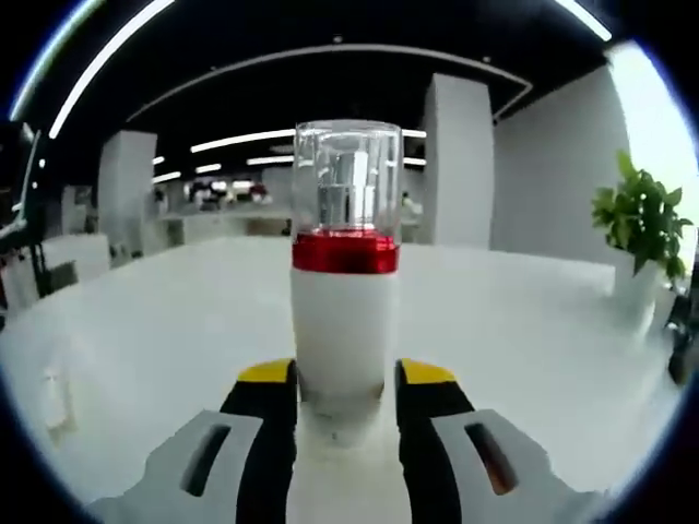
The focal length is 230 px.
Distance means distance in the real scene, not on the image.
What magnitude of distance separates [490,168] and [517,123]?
771mm

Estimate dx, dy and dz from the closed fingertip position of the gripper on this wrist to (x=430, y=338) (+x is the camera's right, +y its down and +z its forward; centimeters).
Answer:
(9.0, 3.9, 12.9)

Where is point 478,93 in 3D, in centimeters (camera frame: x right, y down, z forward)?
(164.1, -208.9, 197.3)

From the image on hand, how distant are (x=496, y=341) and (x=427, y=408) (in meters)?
0.24

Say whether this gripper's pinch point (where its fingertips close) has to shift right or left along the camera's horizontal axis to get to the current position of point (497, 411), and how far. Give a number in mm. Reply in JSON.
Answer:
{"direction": "right", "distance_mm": 113}

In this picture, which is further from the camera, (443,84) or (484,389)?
(443,84)

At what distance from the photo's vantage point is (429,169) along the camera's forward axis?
101.30 inches

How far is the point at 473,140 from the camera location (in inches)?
85.98

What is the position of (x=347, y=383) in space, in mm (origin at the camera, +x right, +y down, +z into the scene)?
(0, 51, 86)

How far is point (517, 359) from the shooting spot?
194 millimetres

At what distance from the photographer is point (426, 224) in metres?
2.77

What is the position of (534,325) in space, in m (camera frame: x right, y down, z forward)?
(0.293, 0.102, 0.265)

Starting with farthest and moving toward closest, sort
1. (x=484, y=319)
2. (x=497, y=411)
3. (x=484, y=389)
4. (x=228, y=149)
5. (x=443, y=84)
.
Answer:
(x=228, y=149) > (x=443, y=84) > (x=484, y=319) > (x=484, y=389) > (x=497, y=411)

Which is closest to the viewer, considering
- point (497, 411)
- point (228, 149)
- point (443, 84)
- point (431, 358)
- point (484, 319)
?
point (497, 411)

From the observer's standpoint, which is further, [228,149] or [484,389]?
[228,149]

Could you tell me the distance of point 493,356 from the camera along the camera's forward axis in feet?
0.68

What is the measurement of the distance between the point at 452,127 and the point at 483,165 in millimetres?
581

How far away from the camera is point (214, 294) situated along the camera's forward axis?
1.170ft

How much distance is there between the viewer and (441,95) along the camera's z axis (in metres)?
2.06

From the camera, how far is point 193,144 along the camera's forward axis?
3.37 meters

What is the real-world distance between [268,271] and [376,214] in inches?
18.60

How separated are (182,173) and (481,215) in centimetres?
509.2

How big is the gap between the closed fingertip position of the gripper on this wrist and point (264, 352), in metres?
0.14

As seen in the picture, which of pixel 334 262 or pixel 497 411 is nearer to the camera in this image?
pixel 334 262

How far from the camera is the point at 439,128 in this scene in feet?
7.22

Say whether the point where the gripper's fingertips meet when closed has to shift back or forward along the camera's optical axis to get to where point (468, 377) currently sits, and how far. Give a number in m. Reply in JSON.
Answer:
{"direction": "forward", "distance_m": 0.053}

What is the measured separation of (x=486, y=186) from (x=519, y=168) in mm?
529
